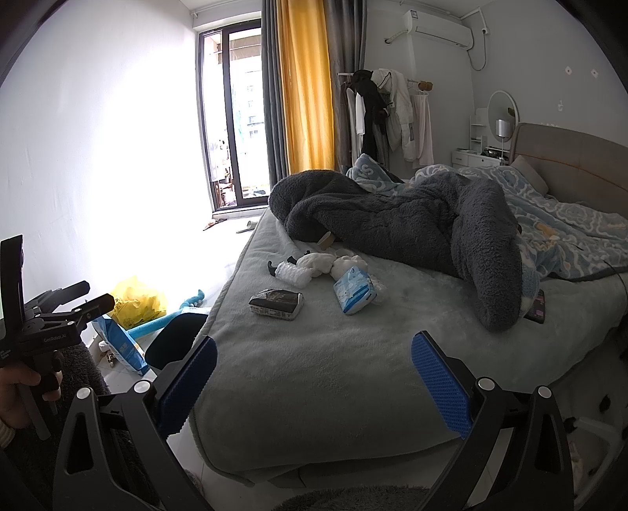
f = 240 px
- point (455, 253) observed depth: 15.2 inches
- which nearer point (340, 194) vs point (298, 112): Point (340, 194)
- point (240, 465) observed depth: 7.9 inches
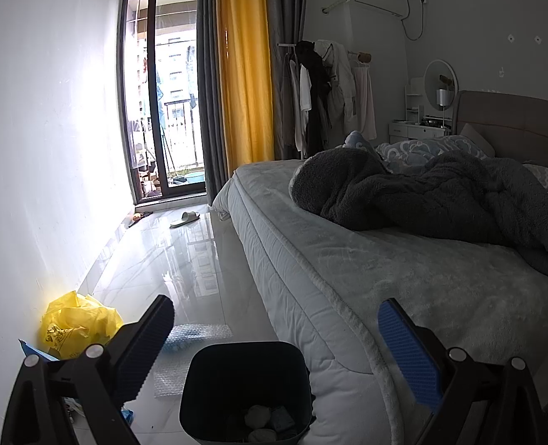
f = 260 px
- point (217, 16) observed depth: 61.0 inches
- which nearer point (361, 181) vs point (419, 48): Point (361, 181)
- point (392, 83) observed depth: 90.7 inches
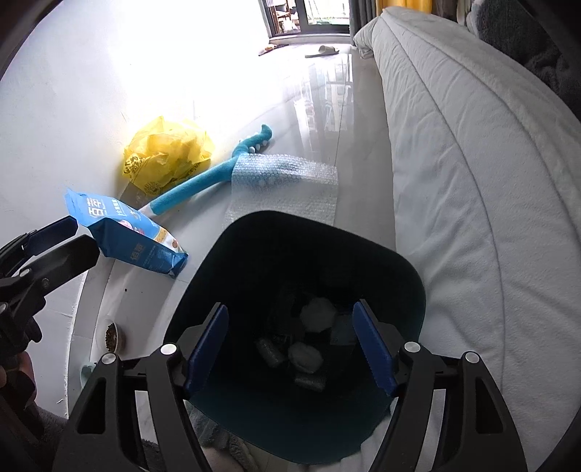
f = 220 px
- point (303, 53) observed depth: 44.5 inches
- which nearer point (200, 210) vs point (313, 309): Point (313, 309)
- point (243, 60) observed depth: 44.8 inches
